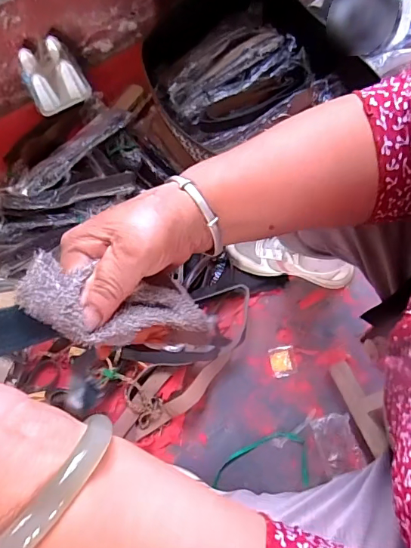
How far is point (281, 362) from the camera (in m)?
0.787
